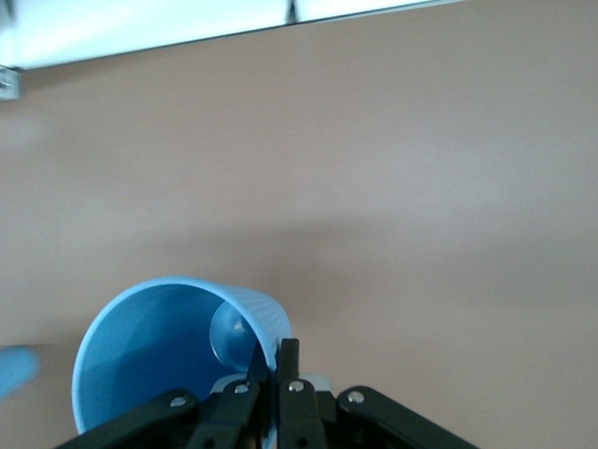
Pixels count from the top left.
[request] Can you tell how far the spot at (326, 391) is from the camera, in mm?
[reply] 122 millimeters
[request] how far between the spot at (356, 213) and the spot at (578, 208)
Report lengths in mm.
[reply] 250 millimeters
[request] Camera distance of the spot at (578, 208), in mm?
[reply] 406 millimeters
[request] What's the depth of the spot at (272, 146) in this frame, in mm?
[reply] 467 millimeters
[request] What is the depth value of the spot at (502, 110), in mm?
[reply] 416 millimeters
